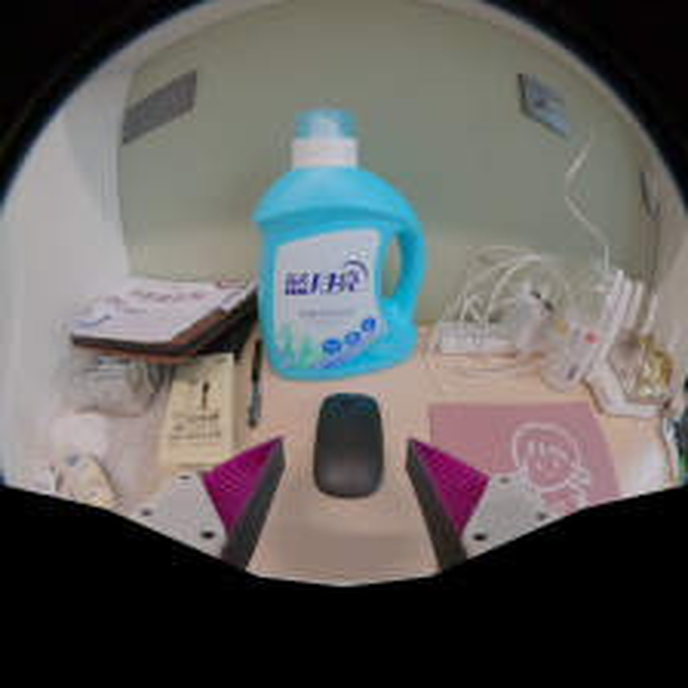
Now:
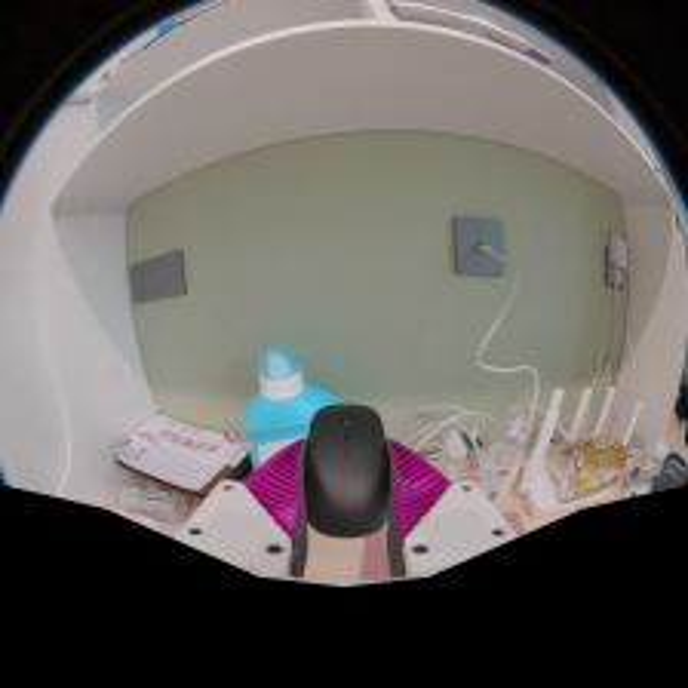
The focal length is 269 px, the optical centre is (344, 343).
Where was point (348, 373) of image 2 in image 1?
[402, 184]
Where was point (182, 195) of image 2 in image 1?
[208, 33]
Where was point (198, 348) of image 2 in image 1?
[194, 168]
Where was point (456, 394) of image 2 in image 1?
[524, 241]
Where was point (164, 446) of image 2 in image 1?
[133, 306]
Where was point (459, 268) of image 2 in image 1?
[528, 111]
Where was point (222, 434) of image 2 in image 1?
[212, 283]
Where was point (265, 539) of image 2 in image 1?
on the gripper
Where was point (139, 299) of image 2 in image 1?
[129, 138]
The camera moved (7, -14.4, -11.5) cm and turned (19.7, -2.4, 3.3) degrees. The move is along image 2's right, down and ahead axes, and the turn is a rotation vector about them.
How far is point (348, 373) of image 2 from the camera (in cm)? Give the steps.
In image 1: (402, 184)
Lens distortion: too large to triangulate
Depth ≈ 45.0 cm
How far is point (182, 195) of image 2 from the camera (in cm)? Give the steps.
In image 1: (208, 33)
Lens distortion: too large to triangulate
Depth ≈ 38.3 cm
